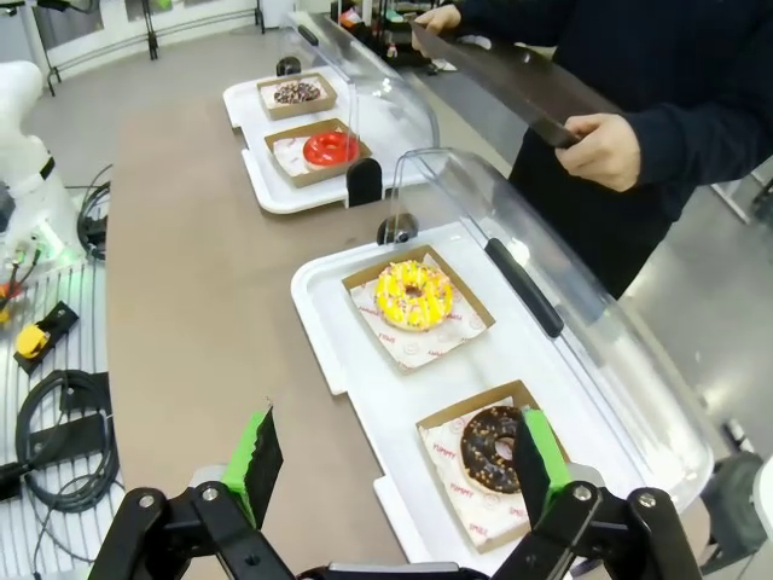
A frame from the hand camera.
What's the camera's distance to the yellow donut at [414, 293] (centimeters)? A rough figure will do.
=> About 52 cm.
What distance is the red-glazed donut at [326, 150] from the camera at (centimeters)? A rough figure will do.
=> About 67 cm.
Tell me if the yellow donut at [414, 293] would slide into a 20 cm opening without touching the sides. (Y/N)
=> Y.
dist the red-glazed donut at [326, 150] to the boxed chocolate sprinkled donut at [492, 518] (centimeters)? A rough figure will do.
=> About 57 cm.
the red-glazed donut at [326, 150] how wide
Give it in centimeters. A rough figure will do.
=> About 9 cm.
